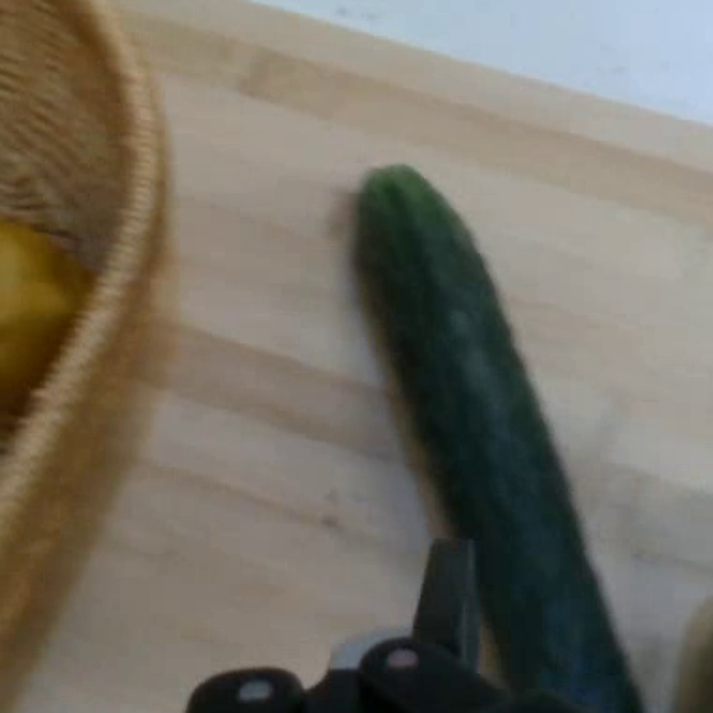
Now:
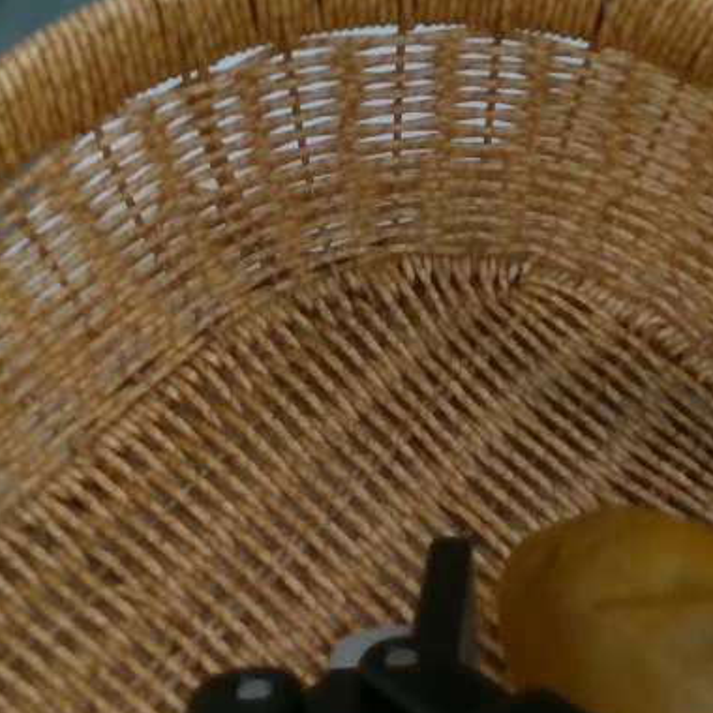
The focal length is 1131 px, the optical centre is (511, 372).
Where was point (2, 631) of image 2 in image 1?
out of view
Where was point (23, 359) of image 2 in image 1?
out of view
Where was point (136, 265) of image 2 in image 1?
out of view
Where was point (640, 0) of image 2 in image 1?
out of view
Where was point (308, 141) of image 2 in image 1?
out of view
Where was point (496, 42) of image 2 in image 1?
out of view
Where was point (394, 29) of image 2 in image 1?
out of view
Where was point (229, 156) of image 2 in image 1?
out of view
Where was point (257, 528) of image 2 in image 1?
out of view
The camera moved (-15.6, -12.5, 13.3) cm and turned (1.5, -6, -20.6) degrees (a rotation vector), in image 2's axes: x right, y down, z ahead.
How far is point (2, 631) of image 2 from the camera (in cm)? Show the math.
Match in image 1: out of view, so can't triangulate
Depth: about 25.1 cm
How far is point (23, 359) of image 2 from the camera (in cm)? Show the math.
Match in image 1: out of view, so can't triangulate
Depth: about 26.7 cm
